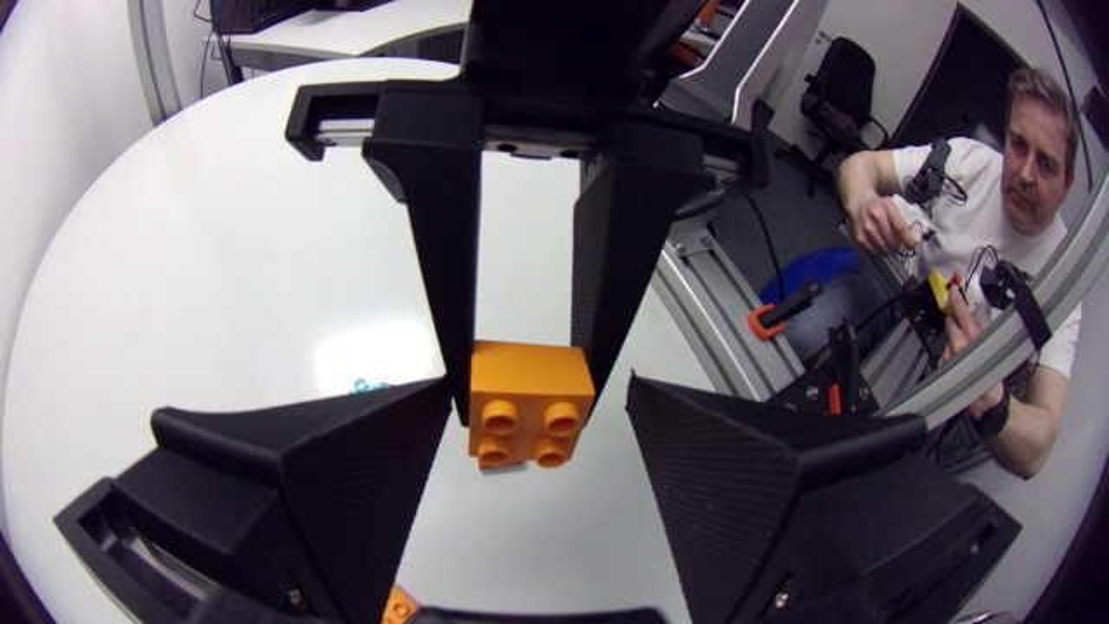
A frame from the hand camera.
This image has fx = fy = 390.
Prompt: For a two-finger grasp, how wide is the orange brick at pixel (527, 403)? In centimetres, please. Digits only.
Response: 3.1

